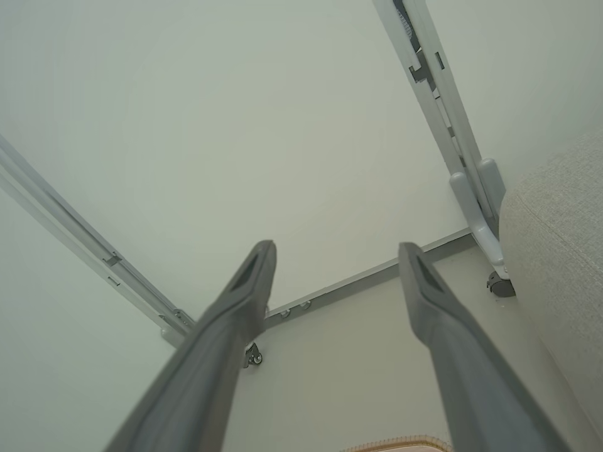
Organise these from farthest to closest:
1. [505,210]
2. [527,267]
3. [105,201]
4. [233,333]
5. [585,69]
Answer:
[105,201] → [585,69] → [505,210] → [527,267] → [233,333]

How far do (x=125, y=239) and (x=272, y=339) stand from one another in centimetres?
55.1

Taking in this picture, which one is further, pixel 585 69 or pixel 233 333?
pixel 585 69

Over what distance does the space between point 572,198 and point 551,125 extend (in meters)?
0.439

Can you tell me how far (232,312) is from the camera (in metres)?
0.082

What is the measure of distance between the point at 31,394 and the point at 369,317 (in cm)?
76.5

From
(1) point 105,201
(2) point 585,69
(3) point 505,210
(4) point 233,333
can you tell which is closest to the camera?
(4) point 233,333

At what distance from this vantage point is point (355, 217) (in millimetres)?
809

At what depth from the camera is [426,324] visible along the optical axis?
0.083m

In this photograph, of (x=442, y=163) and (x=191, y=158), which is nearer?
(x=442, y=163)

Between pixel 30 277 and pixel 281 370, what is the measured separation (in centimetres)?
65.7

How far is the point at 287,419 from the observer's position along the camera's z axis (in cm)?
74.7

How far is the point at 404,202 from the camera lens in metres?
0.767

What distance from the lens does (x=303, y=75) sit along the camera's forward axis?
661mm

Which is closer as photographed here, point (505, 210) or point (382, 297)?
point (505, 210)

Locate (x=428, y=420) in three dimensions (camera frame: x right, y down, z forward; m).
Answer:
(0.233, 0.360, 0.548)

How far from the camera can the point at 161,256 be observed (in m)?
0.970

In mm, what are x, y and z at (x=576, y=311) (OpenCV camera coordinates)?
(259, 81, 266)

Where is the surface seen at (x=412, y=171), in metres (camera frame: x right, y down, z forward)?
(0.269, -0.131, 0.726)

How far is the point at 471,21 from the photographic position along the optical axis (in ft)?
1.838

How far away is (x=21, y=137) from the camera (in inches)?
32.82

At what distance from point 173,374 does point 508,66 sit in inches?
30.33

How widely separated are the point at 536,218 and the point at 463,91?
0.396 m
